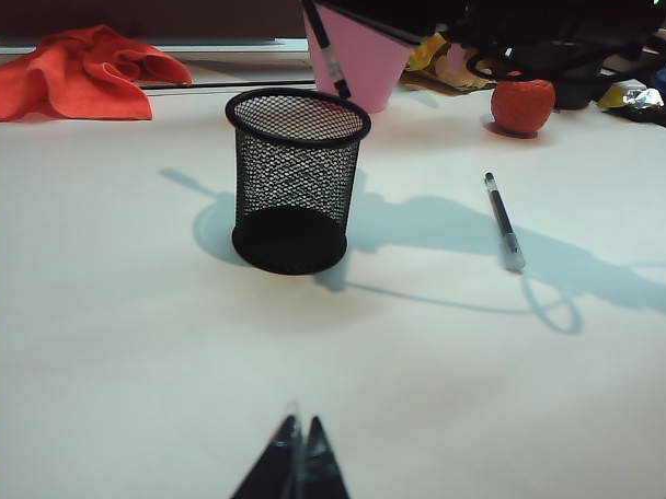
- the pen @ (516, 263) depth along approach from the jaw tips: 0.261 meters
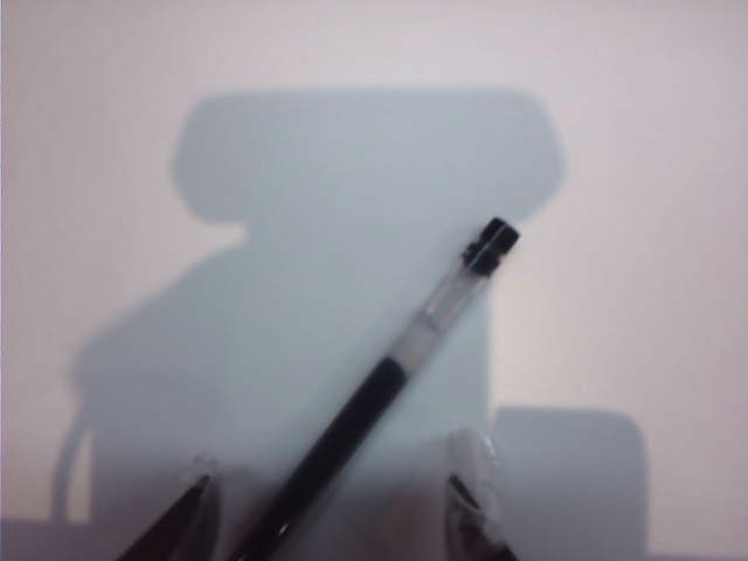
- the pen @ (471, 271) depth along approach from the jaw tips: 0.037 meters
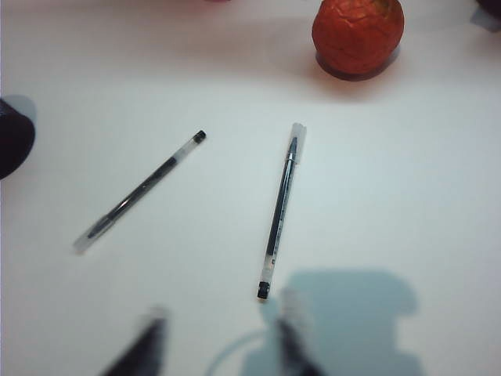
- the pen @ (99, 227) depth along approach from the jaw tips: 0.185 meters
